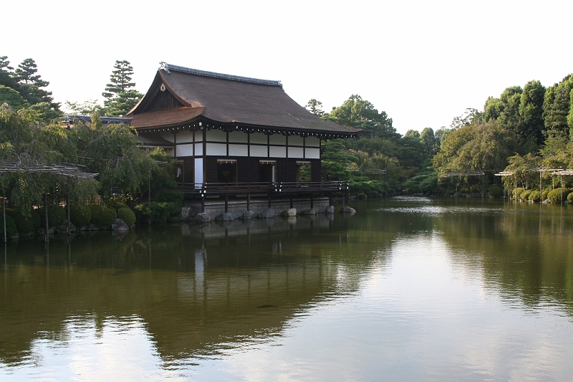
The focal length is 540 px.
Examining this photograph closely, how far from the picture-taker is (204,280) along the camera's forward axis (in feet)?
38.0

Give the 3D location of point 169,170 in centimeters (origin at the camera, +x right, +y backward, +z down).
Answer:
(-503, -2333, -86)

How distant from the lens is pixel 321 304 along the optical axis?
966 centimetres

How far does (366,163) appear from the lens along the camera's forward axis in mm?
48125

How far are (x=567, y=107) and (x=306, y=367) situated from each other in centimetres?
4633

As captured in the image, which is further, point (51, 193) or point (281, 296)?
point (51, 193)

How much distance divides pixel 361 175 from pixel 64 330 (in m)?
38.3

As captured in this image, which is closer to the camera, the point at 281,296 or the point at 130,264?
the point at 281,296

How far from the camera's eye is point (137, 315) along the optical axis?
29.5ft

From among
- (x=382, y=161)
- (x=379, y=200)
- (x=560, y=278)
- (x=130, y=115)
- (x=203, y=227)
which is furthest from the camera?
(x=382, y=161)

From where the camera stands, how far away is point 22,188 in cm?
1574

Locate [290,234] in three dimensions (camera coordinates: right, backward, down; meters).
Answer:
(0.14, -19.70, 1.56)

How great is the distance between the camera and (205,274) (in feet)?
40.0

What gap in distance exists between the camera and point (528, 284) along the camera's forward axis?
11164 millimetres

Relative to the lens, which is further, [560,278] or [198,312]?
[560,278]

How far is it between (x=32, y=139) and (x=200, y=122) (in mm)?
7592

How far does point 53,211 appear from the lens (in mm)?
18406

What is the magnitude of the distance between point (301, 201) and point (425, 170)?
33.8 m

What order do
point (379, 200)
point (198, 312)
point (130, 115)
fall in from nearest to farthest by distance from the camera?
point (198, 312)
point (130, 115)
point (379, 200)

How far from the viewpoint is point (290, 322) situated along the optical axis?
28.2ft

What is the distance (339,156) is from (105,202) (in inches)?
661

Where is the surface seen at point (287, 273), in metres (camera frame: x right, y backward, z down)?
(0.02, -12.36, 1.87)

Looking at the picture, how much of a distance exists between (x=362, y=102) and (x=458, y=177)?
2526 cm
